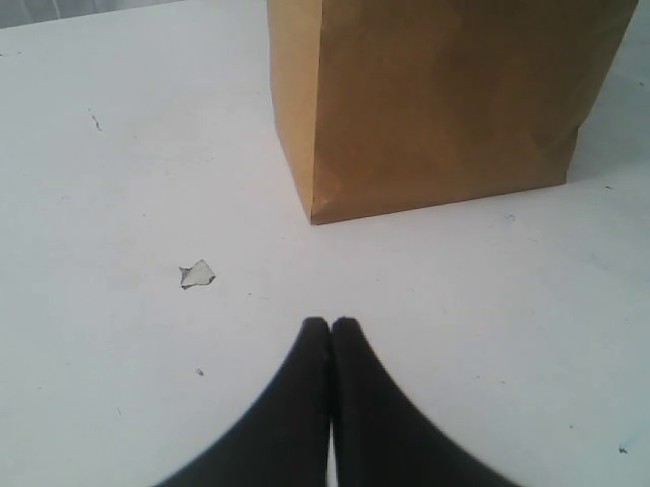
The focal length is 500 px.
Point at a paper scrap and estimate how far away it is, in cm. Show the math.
Location: (195, 275)
Edge pixels: (181, 280), (211, 269)
Span in pixels = √((211 - 181)² + (280 - 269)²) = 32 px
Real span ≈ 1.9 cm
Depth = focal length × real span / span in pixels = 500 × 1.9 / 32 = 29.7 cm
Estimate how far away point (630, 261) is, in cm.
32.5
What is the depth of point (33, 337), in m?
0.270
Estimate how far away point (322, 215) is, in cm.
33.9
